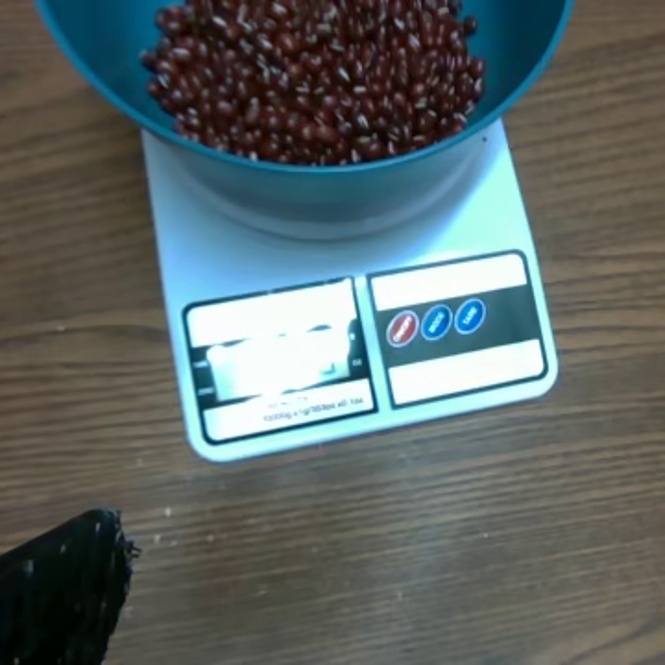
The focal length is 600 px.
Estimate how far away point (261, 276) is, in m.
0.239
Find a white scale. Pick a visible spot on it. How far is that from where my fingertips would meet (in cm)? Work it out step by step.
Where the fingertips would meet: at (416, 546), depth ≈ 9.5 cm
White scale: at (368, 333), depth ≈ 24.4 cm
Ahead = object depth - fingertip depth = 24.4 - 9.5 = 14.9 cm
Right of the fingertips ≈ -2.1 cm
Down from the fingertips ≈ -3.4 cm
Straight-line distance = √(ahead² + right² + down²) = √(14.9² + (-2.1)² + (-3.4)²) = 15.4 cm
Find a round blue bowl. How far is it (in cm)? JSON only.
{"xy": [100, 28], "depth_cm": 19.7}
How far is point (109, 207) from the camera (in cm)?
26.0
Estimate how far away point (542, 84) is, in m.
0.302
